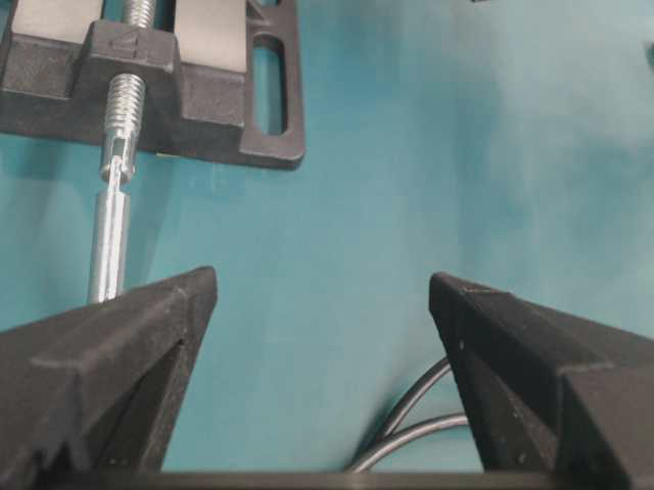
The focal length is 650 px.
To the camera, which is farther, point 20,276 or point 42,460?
point 20,276

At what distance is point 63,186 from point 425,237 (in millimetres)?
164

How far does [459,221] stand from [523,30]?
182mm

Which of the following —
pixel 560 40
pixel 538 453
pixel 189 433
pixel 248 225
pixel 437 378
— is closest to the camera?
pixel 538 453

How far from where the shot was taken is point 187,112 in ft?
0.895

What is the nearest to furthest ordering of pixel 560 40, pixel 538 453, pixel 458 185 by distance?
pixel 538 453
pixel 458 185
pixel 560 40

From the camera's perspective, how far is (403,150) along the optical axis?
0.339 metres

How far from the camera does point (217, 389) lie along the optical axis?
24.4 centimetres

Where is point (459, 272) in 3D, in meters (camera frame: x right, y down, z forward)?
(0.068, 0.015, 0.308)

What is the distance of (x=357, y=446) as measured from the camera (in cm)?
25.0

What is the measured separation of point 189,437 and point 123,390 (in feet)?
0.436

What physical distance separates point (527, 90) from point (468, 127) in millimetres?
63

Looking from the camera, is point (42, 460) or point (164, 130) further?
point (164, 130)

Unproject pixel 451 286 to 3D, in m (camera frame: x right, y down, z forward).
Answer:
(0.031, 0.010, 0.147)

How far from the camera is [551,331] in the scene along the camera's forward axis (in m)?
0.110

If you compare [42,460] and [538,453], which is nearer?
[42,460]

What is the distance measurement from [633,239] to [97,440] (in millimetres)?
322

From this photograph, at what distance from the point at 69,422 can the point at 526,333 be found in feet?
0.239

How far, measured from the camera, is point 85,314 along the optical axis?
117mm

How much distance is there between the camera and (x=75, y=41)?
0.269 m

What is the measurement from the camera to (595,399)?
8.9 centimetres

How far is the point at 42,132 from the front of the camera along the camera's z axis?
0.270 m

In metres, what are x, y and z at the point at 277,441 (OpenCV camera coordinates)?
(-0.014, 0.074, 0.241)
